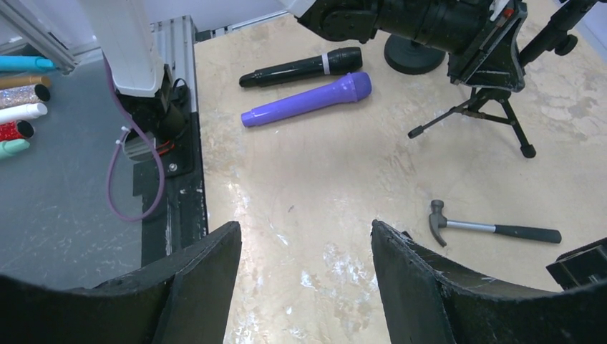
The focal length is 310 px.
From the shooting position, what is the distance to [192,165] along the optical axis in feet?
1.792

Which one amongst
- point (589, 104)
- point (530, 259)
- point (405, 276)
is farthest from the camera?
point (589, 104)

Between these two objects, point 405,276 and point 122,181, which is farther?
point 122,181

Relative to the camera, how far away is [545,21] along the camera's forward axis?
22.07 inches

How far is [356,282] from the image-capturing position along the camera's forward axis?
437 mm

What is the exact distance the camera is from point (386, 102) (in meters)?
0.545

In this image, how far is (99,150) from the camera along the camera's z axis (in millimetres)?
601

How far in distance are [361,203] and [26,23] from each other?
0.756 m

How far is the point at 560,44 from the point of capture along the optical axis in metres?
0.335

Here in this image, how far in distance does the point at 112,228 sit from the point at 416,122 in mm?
546

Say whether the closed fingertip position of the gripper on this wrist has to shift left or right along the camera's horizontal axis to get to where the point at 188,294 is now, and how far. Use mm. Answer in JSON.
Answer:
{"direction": "left", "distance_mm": 31}

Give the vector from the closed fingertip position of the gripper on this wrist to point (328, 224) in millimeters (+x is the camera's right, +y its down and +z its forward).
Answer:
(32, 48, 328)

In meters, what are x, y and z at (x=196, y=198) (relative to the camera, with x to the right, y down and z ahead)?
(-0.192, 0.037, 0.529)

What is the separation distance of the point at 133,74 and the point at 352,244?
38.7cm

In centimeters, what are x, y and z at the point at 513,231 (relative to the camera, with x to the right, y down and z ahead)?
(27.7, 7.4, 41.8)

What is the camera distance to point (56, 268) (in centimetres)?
51.4

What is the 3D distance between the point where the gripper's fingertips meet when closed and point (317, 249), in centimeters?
32.7

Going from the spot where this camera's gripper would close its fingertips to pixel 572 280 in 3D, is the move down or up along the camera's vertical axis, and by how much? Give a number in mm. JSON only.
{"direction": "down", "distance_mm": 23}

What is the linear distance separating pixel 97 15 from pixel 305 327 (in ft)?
1.497

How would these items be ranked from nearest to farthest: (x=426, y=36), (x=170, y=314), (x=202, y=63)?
(x=170, y=314)
(x=426, y=36)
(x=202, y=63)

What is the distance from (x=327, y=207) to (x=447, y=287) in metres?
0.417

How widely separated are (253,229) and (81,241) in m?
0.305

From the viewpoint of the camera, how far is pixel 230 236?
12.6 centimetres

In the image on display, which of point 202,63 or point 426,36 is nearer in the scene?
point 426,36

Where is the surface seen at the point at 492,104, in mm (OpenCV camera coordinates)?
(304, -118, 511)

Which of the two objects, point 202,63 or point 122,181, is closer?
point 122,181

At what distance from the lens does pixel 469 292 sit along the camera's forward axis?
65 mm
